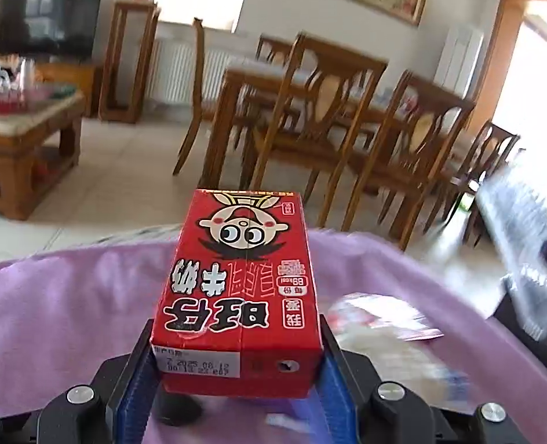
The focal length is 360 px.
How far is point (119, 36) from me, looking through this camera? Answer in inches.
~102.4 inches
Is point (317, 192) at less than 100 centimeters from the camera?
no
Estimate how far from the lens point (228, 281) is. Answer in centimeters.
~11.3 centimeters
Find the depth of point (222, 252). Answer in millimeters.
~124 millimeters
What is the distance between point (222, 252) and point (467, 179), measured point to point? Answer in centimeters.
~314.0 centimeters
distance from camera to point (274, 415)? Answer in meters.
~0.198 meters
